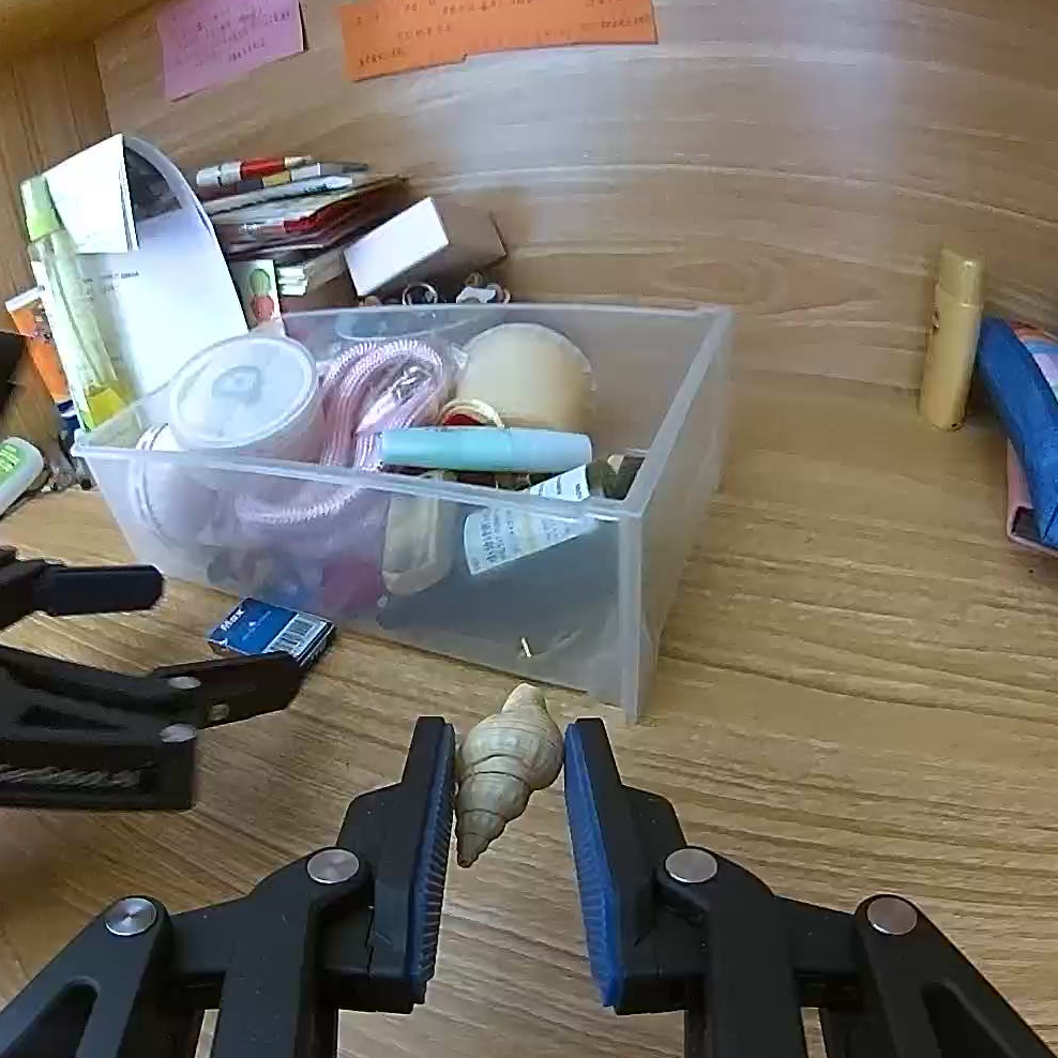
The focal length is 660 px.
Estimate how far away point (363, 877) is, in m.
0.077
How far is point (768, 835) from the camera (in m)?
0.161
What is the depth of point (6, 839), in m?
0.179
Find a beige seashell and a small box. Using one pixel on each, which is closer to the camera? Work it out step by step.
Beige seashell: pixel (510, 757), depth ~ 11.5 cm
Small box: pixel (438, 236), depth ~ 33.7 cm
Depths: 11.5 < 33.7
Closer: beige seashell
